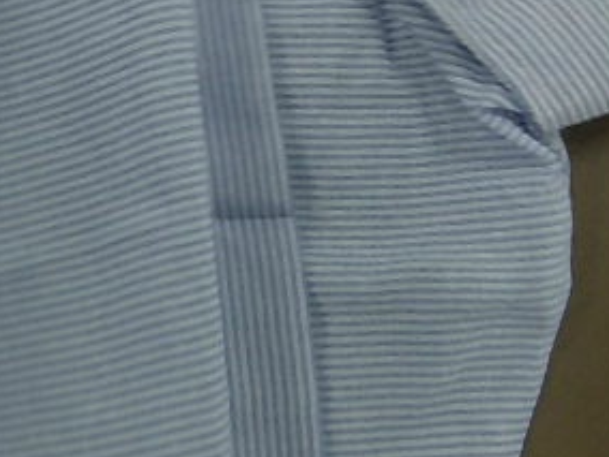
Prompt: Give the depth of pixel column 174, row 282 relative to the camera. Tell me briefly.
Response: I'd estimate 230 millimeters.

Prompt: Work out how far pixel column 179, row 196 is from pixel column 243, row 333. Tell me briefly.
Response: Roughly 36 millimeters in a straight line.

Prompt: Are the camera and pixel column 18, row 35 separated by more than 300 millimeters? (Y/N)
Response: N

